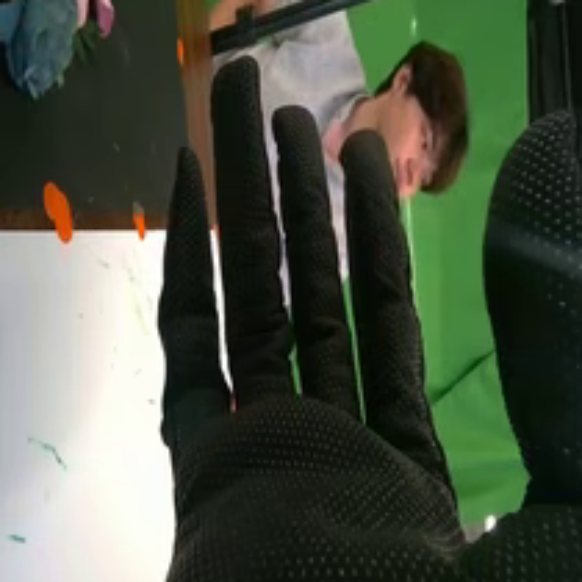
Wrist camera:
need distance the surface at (103, 167) to the surface at (81, 84)
In inches, please.
=> Somewhere around 1.4 in.
How far is the surface at (59, 408) from me, looking through this camera in inches?
=> Looks like 7.3 in.
Distance between the surface at (106, 248) and the surface at (59, 408) please
In inches, please.
=> About 3.0 in apart.
The surface at (6, 123): less than 3.3 in from camera? Write 1 for yes and 0 for no.
=> 0
please estimate depth for the surface at (103, 167)
In inches, please.
=> 9.3 in or so.
Compare the surface at (70, 217) with the surface at (200, 78): which one is closer to the camera?
=> That's the surface at (70, 217).
What's the distance between the surface at (200, 78) and the surface at (70, 217) in inches?
=> 12.1 in
